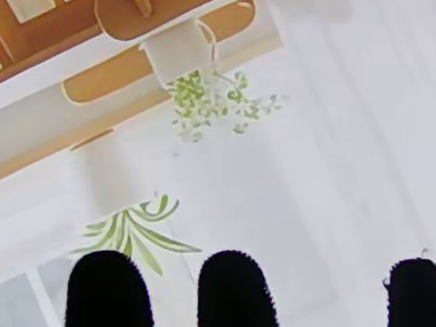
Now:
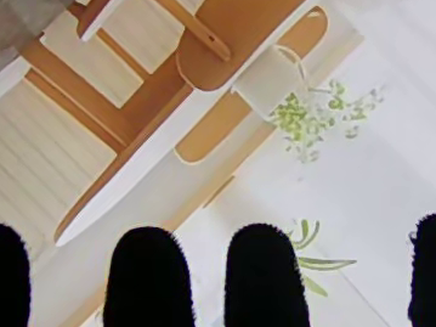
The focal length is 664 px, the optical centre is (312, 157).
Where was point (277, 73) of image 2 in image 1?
[189, 47]
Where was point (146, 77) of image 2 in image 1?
[59, 2]
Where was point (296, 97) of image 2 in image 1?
[199, 76]
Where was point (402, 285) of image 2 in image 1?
hidden
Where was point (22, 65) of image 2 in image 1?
out of view
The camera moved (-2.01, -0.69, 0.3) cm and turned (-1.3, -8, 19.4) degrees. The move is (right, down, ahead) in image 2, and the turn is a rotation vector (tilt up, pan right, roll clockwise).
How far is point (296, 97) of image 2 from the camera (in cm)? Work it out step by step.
In image 1: (199, 76)
Lens distortion: small
With the camera's turn undone = (199, 76) rotated by (1.3, 8, -19.4) degrees = (268, 89)
Shift in x = 268 - 296 = -28 px
Pixels from centre = 268 - 312 = -44 px
Depth = (focal length · move right - pixels from centre · move ahead) / shift = (664 · (-2.01) - (-44) · 0.3) / (-28) = (-1334.64 - (-13.2)) / (-28) = -1321.44 / (-28) = 47.2 cm
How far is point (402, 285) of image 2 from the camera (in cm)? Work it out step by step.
In image 1: hidden, so can't triangulate
Depth by eye ≈ 45.4 cm
